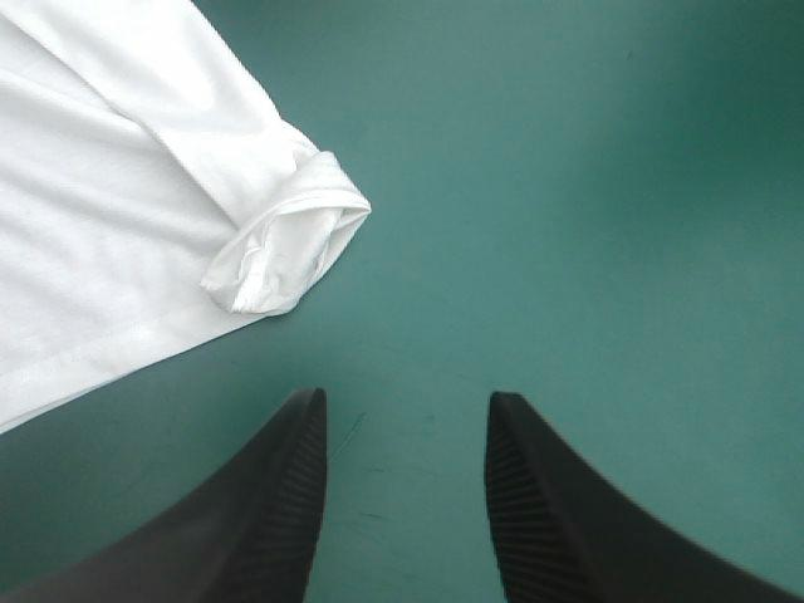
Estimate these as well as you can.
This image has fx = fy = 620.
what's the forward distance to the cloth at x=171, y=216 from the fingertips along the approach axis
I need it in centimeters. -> Approximately 19.1 centimeters.
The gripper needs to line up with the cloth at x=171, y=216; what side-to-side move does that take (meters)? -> Close to 0.114 meters left.
